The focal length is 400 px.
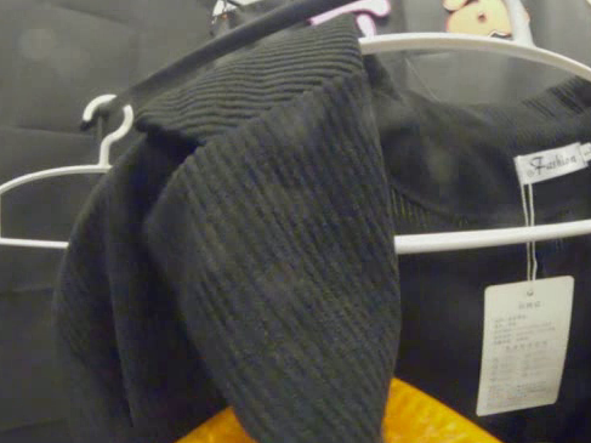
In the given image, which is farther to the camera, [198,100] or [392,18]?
[392,18]

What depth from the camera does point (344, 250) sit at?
0.092 metres

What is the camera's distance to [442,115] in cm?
18.4

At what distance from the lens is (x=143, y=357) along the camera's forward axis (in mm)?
118

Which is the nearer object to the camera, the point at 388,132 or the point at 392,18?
the point at 388,132

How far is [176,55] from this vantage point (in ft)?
3.741

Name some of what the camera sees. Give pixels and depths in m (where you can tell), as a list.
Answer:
- white hanger [517,51]
- black ribbed garment [251,249]: 0.090 m

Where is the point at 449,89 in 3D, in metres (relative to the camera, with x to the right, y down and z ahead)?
(0.403, -0.387, 0.902)

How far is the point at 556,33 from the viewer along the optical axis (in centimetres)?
74.7

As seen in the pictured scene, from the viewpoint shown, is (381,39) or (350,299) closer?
(350,299)

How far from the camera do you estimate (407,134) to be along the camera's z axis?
17.6 centimetres

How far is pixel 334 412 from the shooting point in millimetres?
81

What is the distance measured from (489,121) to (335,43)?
12.0cm

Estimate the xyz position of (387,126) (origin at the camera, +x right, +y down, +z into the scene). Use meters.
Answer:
(0.043, -0.050, 0.174)

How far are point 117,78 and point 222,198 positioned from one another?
3.565 feet

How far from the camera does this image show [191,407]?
0.124 meters

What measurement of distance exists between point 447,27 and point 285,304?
1.159 m

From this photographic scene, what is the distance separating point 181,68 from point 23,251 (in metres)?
0.687
